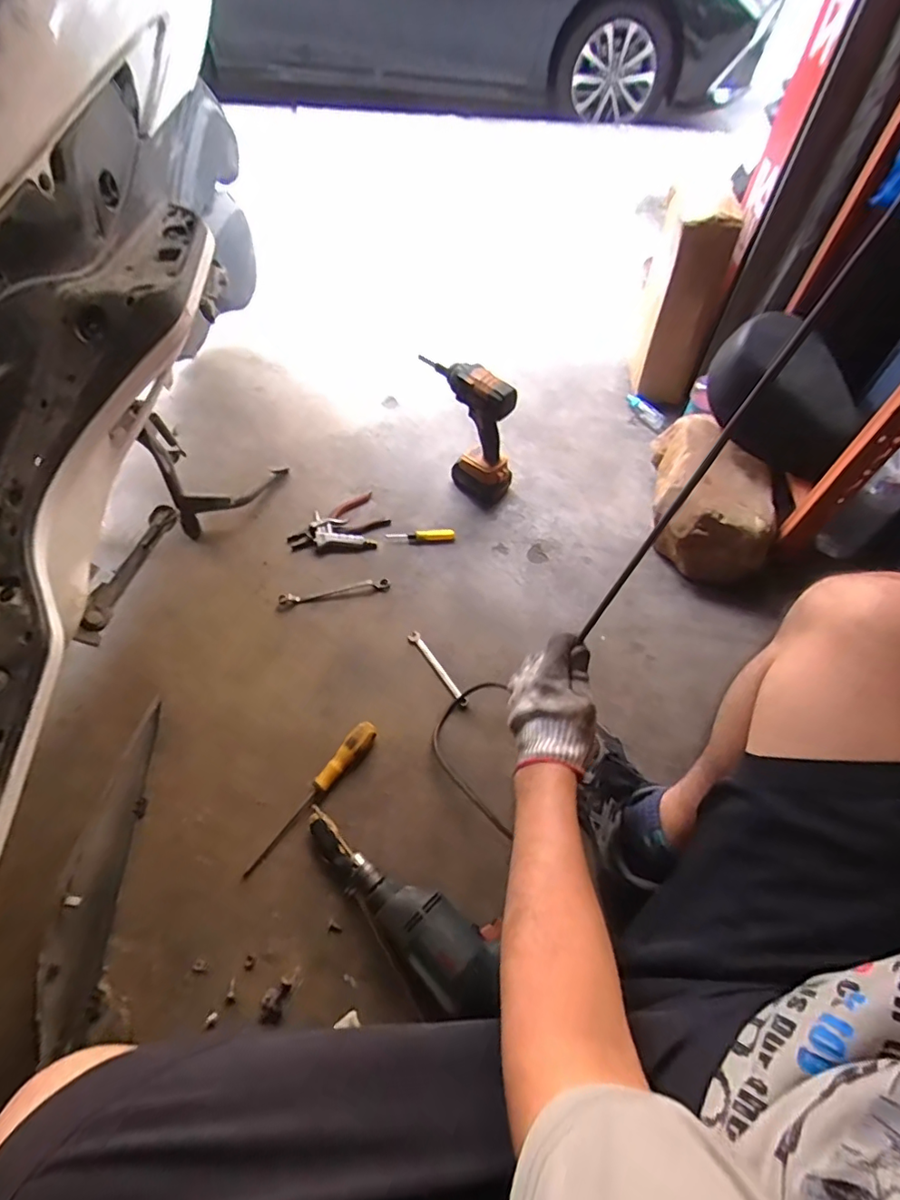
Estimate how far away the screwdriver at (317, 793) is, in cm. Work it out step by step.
Edge pixels: (366, 721), (249, 877)
Real size across the view ≈ 26.8 cm
Size in the image = √((366 − 249)² + (877 − 721)²) = 195 px
Focal length ≈ 520 px
Distance from the camera = focal length × real size ÷ size in the image = 520 × 26.8 ÷ 195 = 71.5 cm
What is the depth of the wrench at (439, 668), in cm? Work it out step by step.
Edge pixels: (409, 633), (467, 705)
Real size across the view ≈ 14.9 cm
Size in the image = √((467 − 409)² + (705 − 633)²) = 92 px
Distance from the camera = focal length × real size ÷ size in the image = 520 × 14.9 ÷ 92 = 84.2 cm
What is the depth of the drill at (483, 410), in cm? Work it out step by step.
Edge pixels: (457, 362), (496, 505)
Real size across the view ≈ 28.5 cm
Size in the image = √((496 − 457)² + (505 − 362)²) = 148 px
Distance from the camera = focal length × real size ÷ size in the image = 520 × 28.5 ÷ 148 = 100.1 cm
